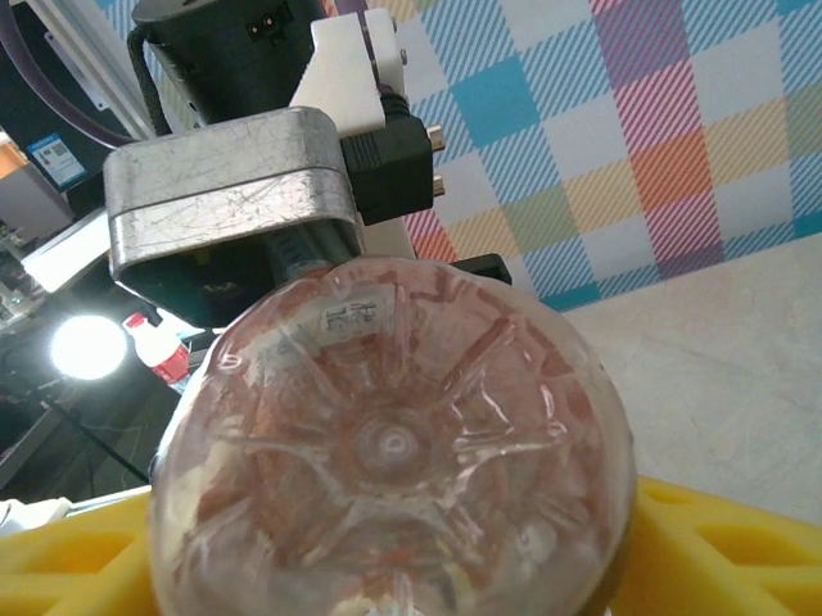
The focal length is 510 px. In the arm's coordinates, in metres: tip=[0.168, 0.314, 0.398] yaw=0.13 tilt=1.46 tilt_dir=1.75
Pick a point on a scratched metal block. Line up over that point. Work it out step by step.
Scratched metal block: pixel (225, 193)
Where the gripper would land: (413, 499)
Gap right in the image ≈ -0.008 m
Gap up in the image ≈ 0.023 m
Image right, in the arm's axes = (cos(yaw), sin(yaw)) = (cos(0.13), sin(0.13)) = (0.992, 0.130)
Image up, in the arm's axes = (-sin(yaw), cos(yaw)) = (-0.130, 0.992)
Move = gap right * image right + gap up * image up = -0.008 * (0.992, 0.130) + 0.023 * (-0.130, 0.992) = (-0.011, 0.022) m
Target = tip + move = (0.168, 0.314) + (-0.011, 0.022) = (0.157, 0.336) m
Length of the move = sqrt((-0.011)^2 + 0.022^2) = 0.025 m
Lined up to begin with (within 0.02 m)? 0.025 >= 0.02, so no
